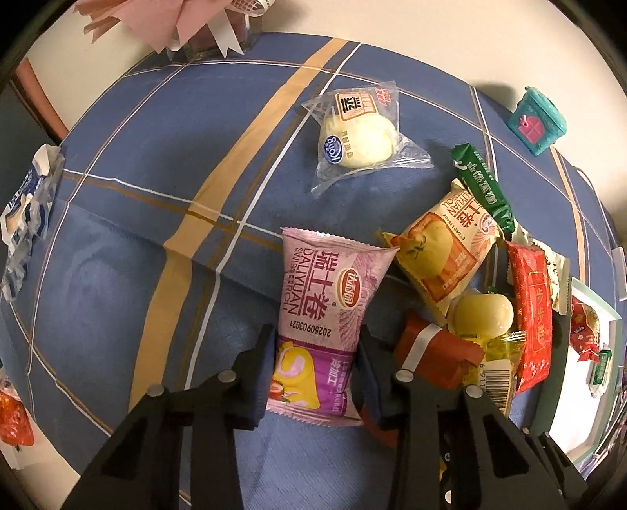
Could you work out the distance between the point at <308, 212> and the pink packet located at <321, 310>? Answer in a sentence.

The actual distance between the point at <308, 212> and the pink packet located at <321, 310> is close to 0.079 m.

Next, the distance between the point at <217, 381> and the point at <513, 337>. Answer in a sentence.

The Euclidean distance from the point at <217, 381> to the point at <513, 337> measures 0.180 m.

Estimate the camera's range to the pink packet located at <321, 310>. Answer in a sentence.

The camera sees the pink packet located at <321, 310> at a depth of 0.107 m.

Based on this photo, what's the distance between the point at <198, 306> and the point at <285, 140>? Answer in a sentence.

The distance separating the point at <198, 306> and the point at <285, 140> is roughly 0.145 m.

Based on this photo, what's the distance between the point at <269, 330> and the point at <473, 216>? Answer in a sentence.

A string stretched from the point at <269, 330> to the point at <473, 216> would measure 0.146 m.

